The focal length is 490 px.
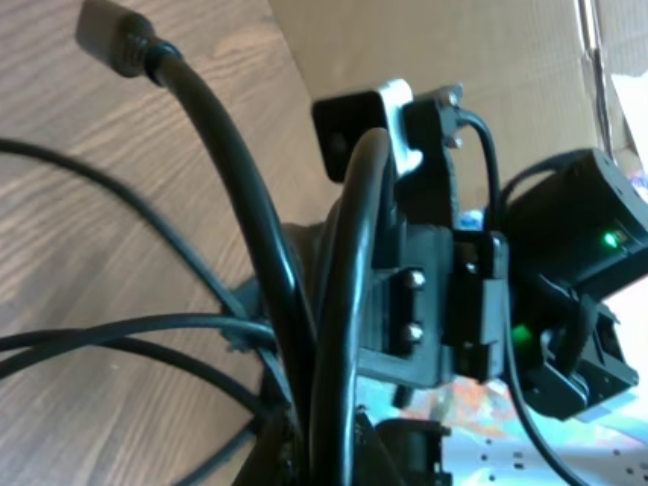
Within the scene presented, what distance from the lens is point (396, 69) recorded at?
806 millimetres

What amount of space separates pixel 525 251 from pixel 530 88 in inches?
24.80

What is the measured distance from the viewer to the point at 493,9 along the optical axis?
73.1cm

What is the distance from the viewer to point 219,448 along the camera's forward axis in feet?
1.429

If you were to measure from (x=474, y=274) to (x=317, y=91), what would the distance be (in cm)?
70.9

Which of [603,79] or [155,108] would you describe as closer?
[155,108]

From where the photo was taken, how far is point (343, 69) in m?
0.821

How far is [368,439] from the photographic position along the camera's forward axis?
7.6cm

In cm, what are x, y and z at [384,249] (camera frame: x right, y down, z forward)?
(2.2, 0.3, 17.9)

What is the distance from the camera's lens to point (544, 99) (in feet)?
2.583

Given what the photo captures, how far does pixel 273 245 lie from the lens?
8.3 centimetres

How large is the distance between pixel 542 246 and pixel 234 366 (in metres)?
0.331

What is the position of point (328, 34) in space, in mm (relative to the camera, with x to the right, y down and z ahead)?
(8, -333, 795)

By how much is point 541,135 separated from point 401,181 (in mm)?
702

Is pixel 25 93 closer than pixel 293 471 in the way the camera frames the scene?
No

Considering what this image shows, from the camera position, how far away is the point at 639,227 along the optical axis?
0.224 metres

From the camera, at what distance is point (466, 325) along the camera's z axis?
197 mm

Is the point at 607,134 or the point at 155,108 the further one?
the point at 607,134

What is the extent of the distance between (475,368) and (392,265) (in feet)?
0.193

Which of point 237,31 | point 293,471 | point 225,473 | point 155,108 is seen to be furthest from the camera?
point 237,31

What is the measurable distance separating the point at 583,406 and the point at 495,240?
14.2 cm

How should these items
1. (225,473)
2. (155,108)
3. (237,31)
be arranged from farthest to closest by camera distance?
(237,31) → (155,108) → (225,473)

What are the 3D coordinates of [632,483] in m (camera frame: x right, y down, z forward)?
(0.256, 0.200, 0.397)
